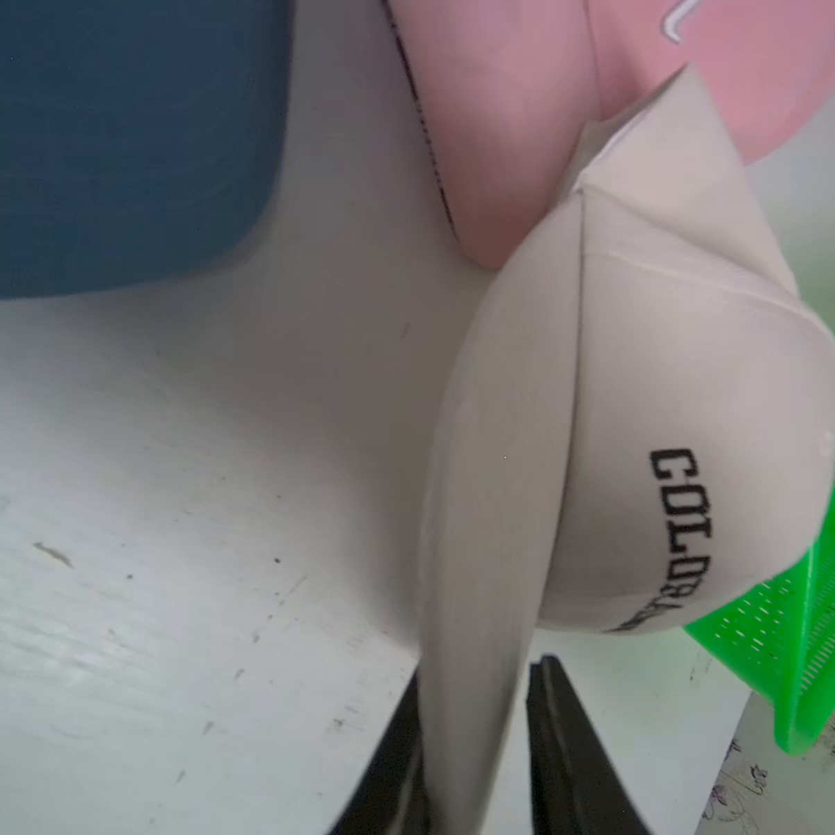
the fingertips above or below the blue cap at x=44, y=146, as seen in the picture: below
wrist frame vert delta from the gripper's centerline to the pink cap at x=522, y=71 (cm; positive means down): -11.4
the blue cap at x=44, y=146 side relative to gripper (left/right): left
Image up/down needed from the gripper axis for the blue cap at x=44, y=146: up
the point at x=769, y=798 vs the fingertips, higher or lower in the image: lower
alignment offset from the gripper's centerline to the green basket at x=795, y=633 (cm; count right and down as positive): [17.8, 13.7]
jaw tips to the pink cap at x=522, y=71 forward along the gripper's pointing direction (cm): 12.4
